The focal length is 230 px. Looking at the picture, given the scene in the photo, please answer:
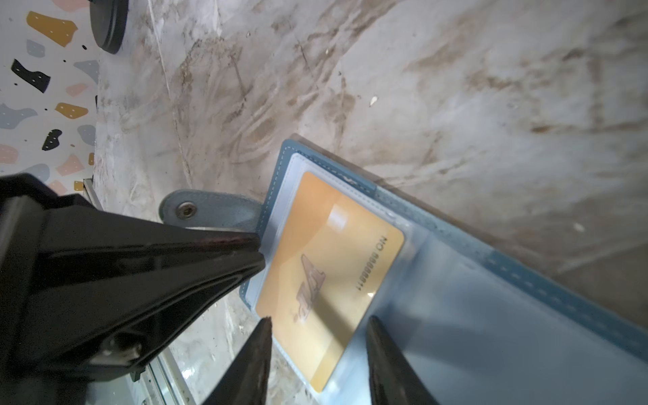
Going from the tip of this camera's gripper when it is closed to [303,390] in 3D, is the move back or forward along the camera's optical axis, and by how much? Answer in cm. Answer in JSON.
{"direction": "forward", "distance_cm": 3.1}

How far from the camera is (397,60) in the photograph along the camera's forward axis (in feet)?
0.297

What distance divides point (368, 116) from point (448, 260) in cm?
6.1

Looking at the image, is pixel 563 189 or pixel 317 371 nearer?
pixel 563 189

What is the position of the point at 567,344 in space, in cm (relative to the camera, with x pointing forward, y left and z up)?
(6.0, -6.6, -3.6)

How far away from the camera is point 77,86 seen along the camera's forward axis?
0.421m

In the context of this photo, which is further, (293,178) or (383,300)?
(293,178)

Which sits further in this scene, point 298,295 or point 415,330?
point 298,295

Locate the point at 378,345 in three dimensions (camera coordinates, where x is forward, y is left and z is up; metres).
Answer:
(0.077, -0.020, -0.046)

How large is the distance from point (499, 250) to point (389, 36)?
85 mm

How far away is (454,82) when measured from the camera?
0.260ft

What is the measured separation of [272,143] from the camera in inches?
5.27

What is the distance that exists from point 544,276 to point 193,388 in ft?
0.873

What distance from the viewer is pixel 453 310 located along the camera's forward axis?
0.075m

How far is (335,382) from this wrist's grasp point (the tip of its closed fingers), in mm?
30

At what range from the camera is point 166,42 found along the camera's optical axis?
0.218 m

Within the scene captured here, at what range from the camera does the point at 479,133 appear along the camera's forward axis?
75 millimetres

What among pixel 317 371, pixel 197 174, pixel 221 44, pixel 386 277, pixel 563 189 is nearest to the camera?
pixel 563 189

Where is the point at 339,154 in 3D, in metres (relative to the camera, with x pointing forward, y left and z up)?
(0.107, -0.010, 0.020)

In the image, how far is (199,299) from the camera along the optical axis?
116 mm

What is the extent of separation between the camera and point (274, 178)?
12.9cm

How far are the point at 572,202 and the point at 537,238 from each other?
1.2 centimetres

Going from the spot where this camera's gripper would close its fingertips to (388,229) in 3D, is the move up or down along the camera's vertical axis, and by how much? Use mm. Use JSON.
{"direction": "up", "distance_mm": 40}

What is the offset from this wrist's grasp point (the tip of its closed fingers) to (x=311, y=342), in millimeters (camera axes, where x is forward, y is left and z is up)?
(15, 3, -14)

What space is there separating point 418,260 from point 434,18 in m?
0.082

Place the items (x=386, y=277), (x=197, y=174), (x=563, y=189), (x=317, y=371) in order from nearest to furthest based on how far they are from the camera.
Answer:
(x=563, y=189) < (x=386, y=277) < (x=317, y=371) < (x=197, y=174)

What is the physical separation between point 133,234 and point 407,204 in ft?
0.365
